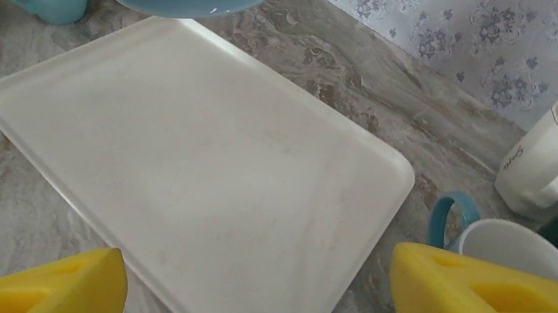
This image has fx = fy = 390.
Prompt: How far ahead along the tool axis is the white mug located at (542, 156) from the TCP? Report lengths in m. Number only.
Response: 0.227

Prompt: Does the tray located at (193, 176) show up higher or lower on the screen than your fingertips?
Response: higher

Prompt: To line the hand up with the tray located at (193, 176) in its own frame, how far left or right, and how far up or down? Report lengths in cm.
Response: left 5.7 and down 13.5

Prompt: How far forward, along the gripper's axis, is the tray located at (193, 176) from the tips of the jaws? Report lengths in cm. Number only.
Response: 23.9

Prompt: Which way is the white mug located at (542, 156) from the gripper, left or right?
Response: right

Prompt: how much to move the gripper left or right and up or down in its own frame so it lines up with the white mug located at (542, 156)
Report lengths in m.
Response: right 0.259 and down 0.108

